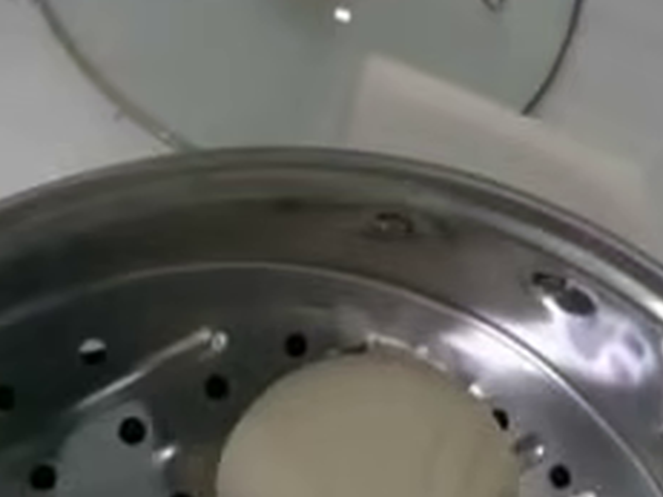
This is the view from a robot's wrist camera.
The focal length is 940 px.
(1) From this vantage point, how far off is the spot at pixel column 486, row 1?
Solution: around 46.9cm
(2) Say the depth of the spot at pixel column 187, row 30.
Solution: around 42.6cm
(3) What's the z-distance of the spot at pixel column 337, row 76 from the camera?
Solution: around 43.9cm
(4) Find the distance between the spot at pixel column 337, row 76 and the spot at pixel column 216, row 4.
Solution: around 6.3cm
(5) What's the camera's distance to the spot at pixel column 216, row 4?
Solution: around 43.2cm
(6) In this picture, how far from the camera is the spot at pixel column 400, row 44?
Solution: around 45.1cm
(7) Find the distance between the spot at pixel column 165, row 70 and the spot at pixel column 400, row 44.
Solution: around 11.2cm
(8) What's the depth of the spot at pixel column 225, row 33 in this frame?
Solution: around 43.0cm
